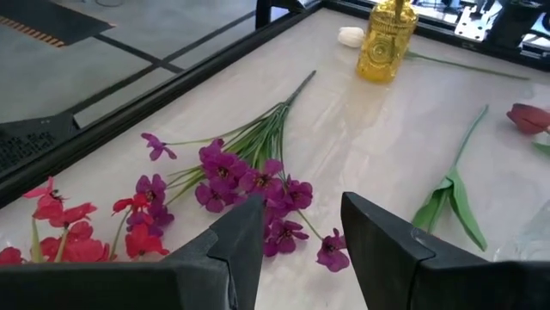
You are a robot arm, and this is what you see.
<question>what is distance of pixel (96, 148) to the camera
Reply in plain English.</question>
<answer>299 millimeters, roughly.</answer>
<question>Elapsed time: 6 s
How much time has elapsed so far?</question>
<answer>6 s</answer>
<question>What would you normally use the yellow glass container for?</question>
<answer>Holding liquid or flowers</answer>
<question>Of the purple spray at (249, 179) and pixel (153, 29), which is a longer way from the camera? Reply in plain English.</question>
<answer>The more distant is pixel (153, 29).</answer>
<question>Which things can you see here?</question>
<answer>Purple flowers, red flowers, a white flower, green stems and leaves, a yellow glass container, a table, black gripper fingers</answer>
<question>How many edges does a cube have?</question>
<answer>A cube has twelve edges.</answer>
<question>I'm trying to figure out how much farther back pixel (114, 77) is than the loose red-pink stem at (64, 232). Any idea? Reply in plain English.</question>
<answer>My estimate is 1732 millimeters.</answer>
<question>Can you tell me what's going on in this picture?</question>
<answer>A gripper is held over a pale tabletop scattered with artificial-looking flowers in red, purple and white, with a yellow glass container near the far edge.</answer>
